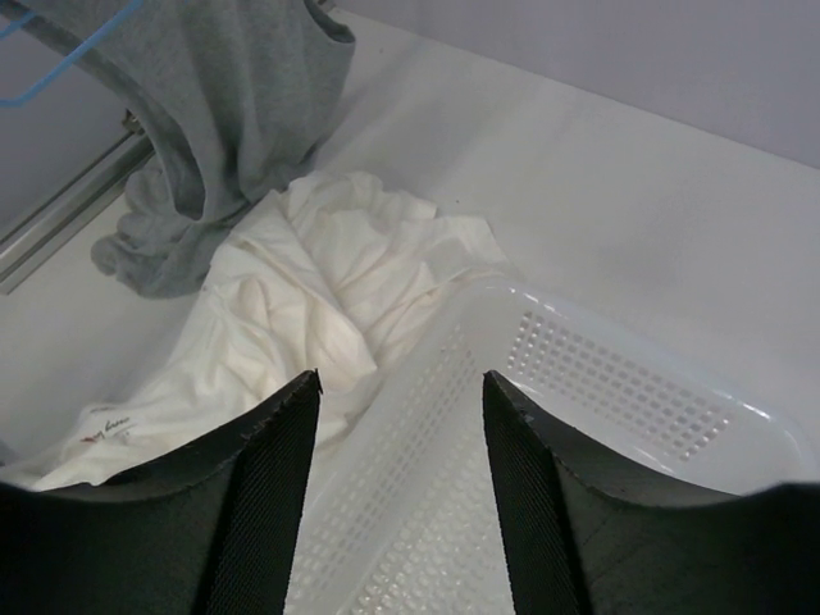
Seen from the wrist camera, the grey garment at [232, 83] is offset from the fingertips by 154 mm to the left.
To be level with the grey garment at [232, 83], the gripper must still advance 363 mm.
